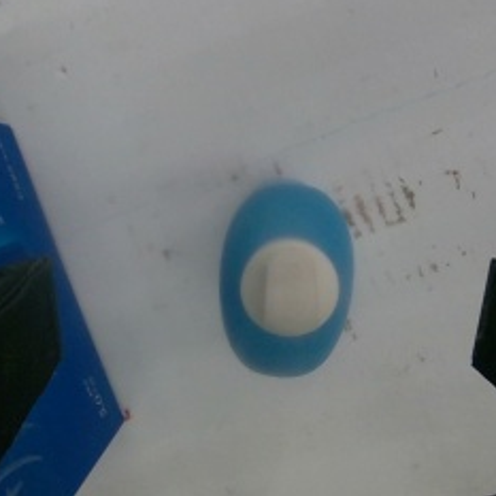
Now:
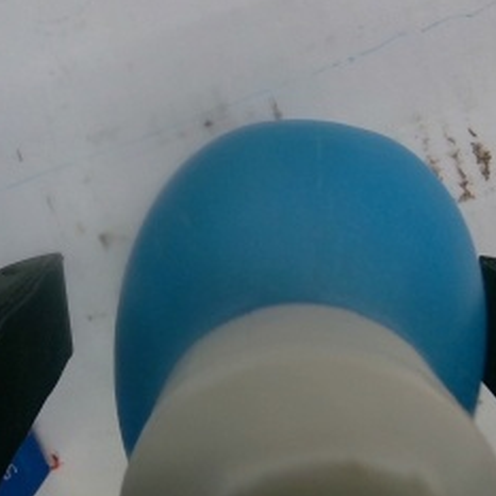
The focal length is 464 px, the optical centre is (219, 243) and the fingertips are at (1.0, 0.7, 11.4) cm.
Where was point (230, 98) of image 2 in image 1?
[248, 161]
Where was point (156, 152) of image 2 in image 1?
[201, 196]
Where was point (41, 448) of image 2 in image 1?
[117, 403]
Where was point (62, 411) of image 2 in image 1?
[132, 376]
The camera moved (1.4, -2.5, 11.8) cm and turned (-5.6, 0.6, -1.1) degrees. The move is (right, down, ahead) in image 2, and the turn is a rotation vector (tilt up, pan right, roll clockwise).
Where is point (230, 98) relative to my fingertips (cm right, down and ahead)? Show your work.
Same point in image 1: (248, 161)
Lens distortion: small
Without the rotation = (248, 161) rotated by (5.6, -0.6, 1.1) degrees = (246, 114)
Disparity in x = 246 - 230 = 16 px
Pixels from centre = 246 - 219 = 27 px
Depth = (focal length × move right - pixels from centre × move ahead) / disparity = (464 × 1.4 - 27 × 11.8) / 16 = (649.6 - 318.6) / 16 = 331 / 16 = 20.7 cm
Right of the camera = (x - centre x) × depth / focal length = (230 - 219) × 20.7 / 464 = 0.5 cm
Down from the camera = (y - centre y) × depth / focal length = (98 - 243) × 20.7 / 464 = -6.5 cm
From the fingertips = (right, down, depth) - fingertips = (0.5, -6.5, 20.7) - (1.0, 0.7, 11.4) = (-0.5, -7.2, 9.3) cm
Between the fingers? no
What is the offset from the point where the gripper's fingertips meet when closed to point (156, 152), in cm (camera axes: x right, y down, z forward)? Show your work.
Same point in image 1: (201, 196)
Lens distortion: small
Without the rotation = (201, 196) rotated by (5.6, -0.6, 1.1) degrees = (197, 149)
Disparity in x = 197 - 156 = 41 px
Pixels from centre = 197 - 219 = -22 px
Depth = (focal length × move right - pixels from centre × move ahead) / disparity = (464 × 1.4 - (-22) × 11.8) / 41 = (649.6 - (-259.6)) / 41 = 909.2 / 41 = 22.2 cm
Right of the camera = (x - centre x) × depth / focal length = (156 - 219) × 22.2 / 464 = -3.0 cm
Down from the camera = (y - centre y) × depth / focal length = (152 - 243) × 22.2 / 464 = -4.4 cm
From the fingertips = (right, down, depth) - fingertips = (-3.0, -4.4, 22.2) - (1.0, 0.7, 11.4) = (-4.0, -5.1, 10.8) cm
Between the fingers? no
